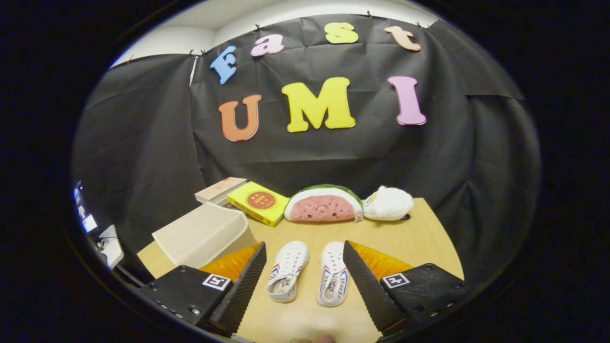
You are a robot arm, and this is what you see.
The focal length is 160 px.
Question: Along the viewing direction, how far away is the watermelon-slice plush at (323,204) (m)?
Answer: 0.548 m.

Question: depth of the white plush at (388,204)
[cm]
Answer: 46.6 cm.

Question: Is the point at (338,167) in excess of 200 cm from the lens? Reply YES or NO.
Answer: NO.

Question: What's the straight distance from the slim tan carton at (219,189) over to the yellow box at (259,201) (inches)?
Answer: 10.0 in.

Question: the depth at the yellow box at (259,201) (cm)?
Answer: 65.0 cm.

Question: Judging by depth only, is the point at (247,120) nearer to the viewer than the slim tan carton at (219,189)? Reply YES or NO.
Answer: NO.

